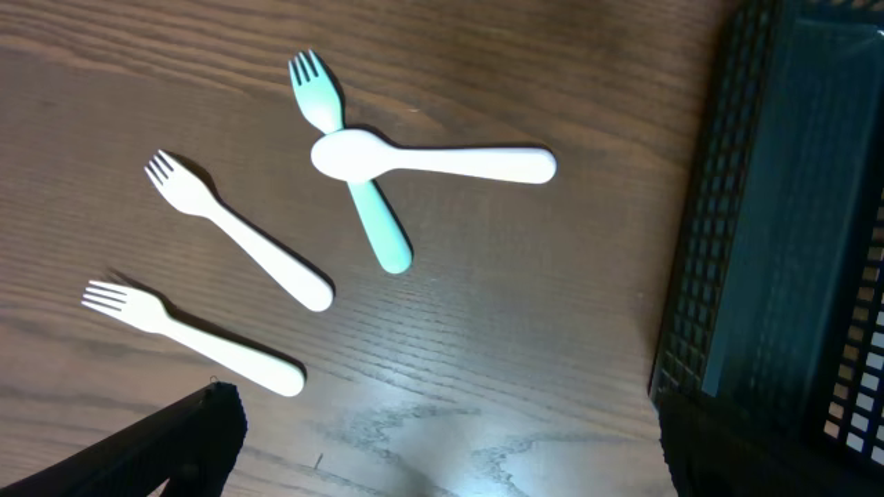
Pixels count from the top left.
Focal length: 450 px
Question: After a 90-degree counterclockwise rotation of the image, is the white fork located at <185, 192> positioned above or below the teal fork located at <318, 97>? Answer in JSON.
Answer: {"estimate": "below"}

Question: Which direction, right or left as seen by the camera, moves the white fork located at <185, 192> horizontally farther from the teal fork located at <318, 97>? Answer in JSON.
Answer: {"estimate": "left"}

Question: Pulling a blind down over this picture from the top, which disappears first: the white fork located at <185, 192> or the teal fork located at <318, 97>? Answer in JSON.
Answer: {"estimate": "the teal fork"}

